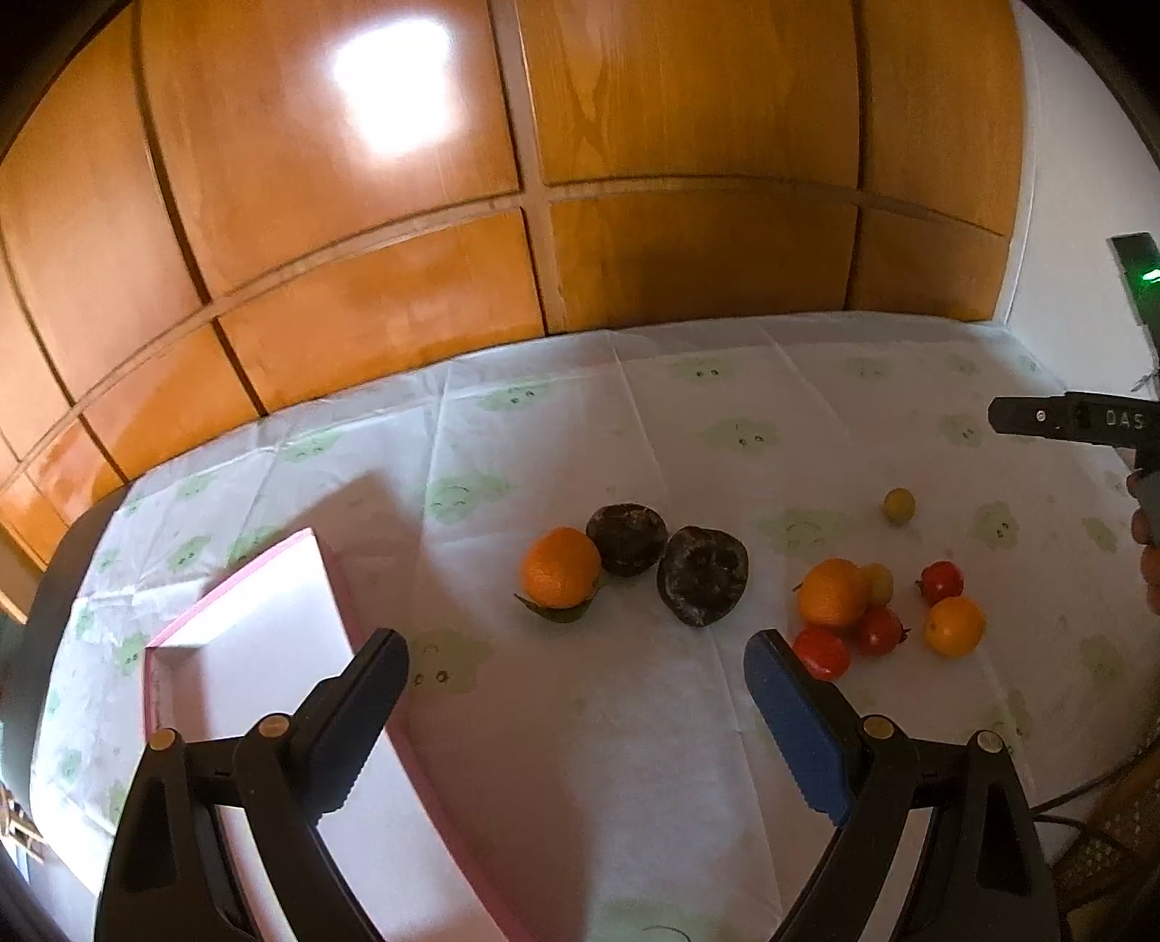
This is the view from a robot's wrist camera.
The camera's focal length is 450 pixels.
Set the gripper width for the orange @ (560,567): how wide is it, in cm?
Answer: 3.9 cm
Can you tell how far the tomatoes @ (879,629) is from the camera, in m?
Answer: 0.183 m
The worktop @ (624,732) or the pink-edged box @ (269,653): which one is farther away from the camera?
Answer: the pink-edged box
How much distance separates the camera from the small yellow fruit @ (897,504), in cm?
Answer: 24.2 cm
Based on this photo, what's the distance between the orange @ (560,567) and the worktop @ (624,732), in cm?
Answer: 8.5 cm
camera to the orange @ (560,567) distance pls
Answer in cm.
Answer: 21.2 cm
